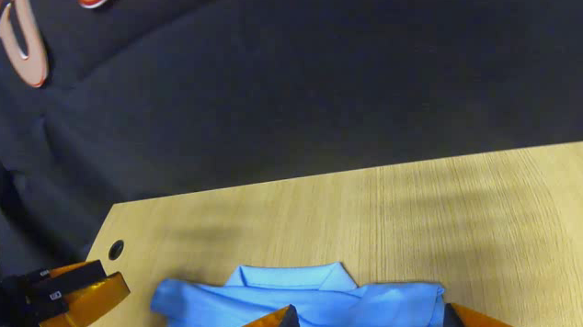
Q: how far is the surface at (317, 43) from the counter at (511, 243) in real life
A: roughly 289mm
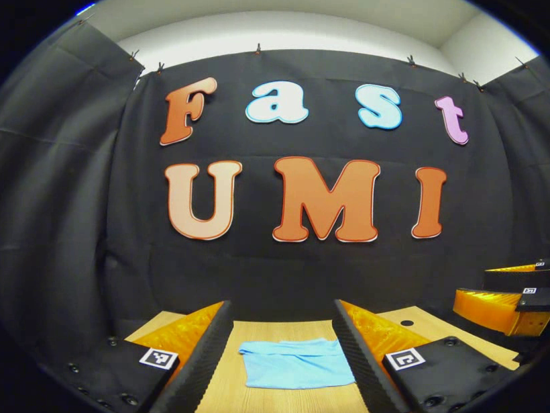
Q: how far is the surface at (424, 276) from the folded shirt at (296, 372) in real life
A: roughly 665mm
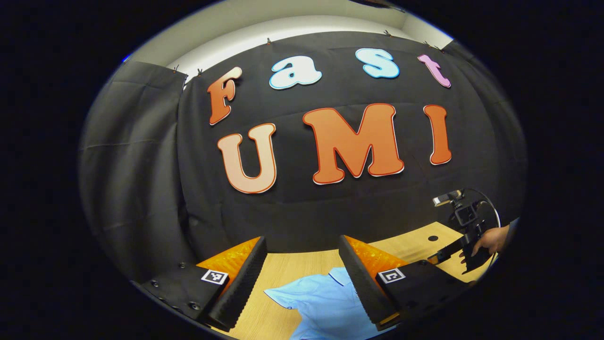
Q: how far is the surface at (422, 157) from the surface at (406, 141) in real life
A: roughly 109mm
